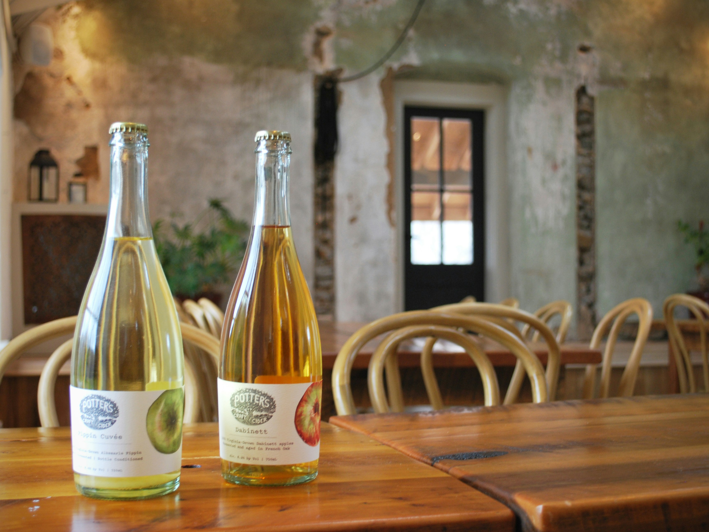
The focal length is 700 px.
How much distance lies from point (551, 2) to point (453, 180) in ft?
5.56

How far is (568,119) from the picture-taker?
5.92 metres

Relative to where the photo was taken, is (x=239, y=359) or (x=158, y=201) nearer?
(x=239, y=359)

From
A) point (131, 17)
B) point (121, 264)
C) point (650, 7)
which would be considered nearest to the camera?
point (121, 264)

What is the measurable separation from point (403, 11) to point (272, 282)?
5.46 meters

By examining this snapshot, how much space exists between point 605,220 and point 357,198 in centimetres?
217

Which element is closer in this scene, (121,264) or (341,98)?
(121,264)

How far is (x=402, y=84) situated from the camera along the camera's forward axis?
224 inches

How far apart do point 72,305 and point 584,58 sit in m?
4.57

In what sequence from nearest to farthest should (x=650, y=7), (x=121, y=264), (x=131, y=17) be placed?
(x=121, y=264), (x=131, y=17), (x=650, y=7)

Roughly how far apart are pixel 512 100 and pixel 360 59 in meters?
1.32

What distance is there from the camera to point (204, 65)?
5.21 meters

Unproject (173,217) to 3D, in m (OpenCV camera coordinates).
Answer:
(-1.32, -0.35, 5.10)

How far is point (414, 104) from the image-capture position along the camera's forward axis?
5.78 meters

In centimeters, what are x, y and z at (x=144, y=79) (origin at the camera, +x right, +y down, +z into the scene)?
(-153, -135, 510)

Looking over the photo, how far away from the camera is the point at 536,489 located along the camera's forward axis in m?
0.52

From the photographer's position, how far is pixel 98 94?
4981 mm

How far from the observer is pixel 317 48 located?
5.43m

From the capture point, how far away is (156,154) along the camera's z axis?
5081 millimetres

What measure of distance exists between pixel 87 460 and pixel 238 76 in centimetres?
511

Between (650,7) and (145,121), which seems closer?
(145,121)

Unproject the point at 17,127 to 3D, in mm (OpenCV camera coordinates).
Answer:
(-2301, -944, 4792)

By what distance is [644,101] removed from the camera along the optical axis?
6131 millimetres
